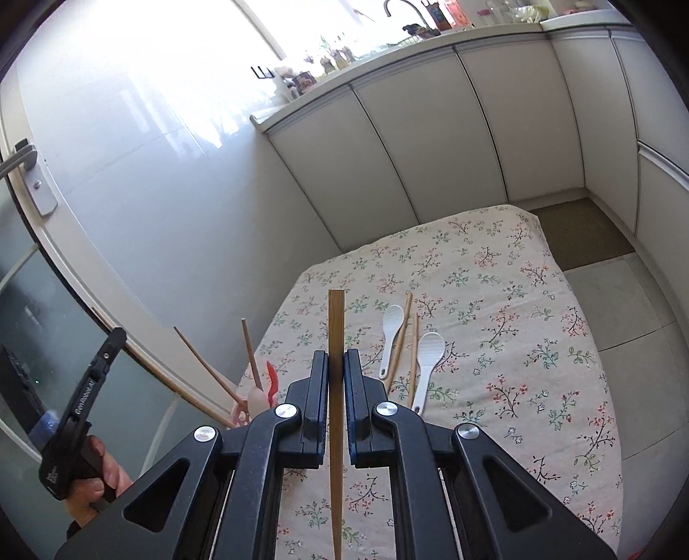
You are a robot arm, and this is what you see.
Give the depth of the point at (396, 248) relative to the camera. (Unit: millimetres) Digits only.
588
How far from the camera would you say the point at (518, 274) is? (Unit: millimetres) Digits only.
367
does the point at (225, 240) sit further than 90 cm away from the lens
No.
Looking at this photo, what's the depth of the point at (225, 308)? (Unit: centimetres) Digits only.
66.6
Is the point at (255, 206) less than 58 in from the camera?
Yes.
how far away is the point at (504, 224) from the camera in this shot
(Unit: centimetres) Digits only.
45.3
